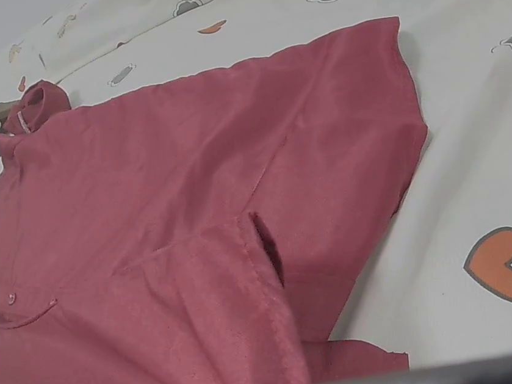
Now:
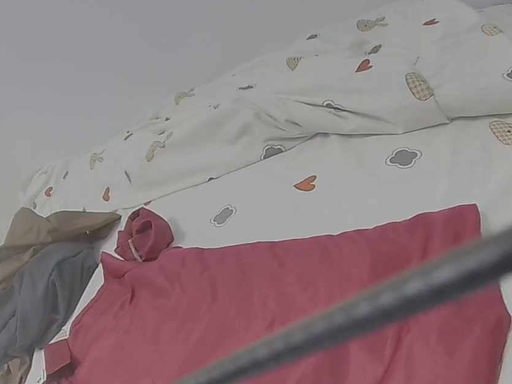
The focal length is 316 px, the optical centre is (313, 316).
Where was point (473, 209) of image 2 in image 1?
[393, 22]
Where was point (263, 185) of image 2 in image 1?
[169, 38]
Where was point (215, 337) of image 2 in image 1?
[84, 194]
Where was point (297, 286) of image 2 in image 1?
[173, 122]
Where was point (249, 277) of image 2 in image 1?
[128, 124]
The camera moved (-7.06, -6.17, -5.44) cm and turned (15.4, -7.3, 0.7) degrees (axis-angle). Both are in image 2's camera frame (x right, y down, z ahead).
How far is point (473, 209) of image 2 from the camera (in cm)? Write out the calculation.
Same point in image 1: (393, 22)
Lens distortion: too large to triangulate
Estimated depth ≈ 26.8 cm
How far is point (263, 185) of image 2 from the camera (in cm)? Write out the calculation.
Same point in image 1: (169, 38)
Lens distortion: too large to triangulate
Estimated depth ≈ 47.8 cm
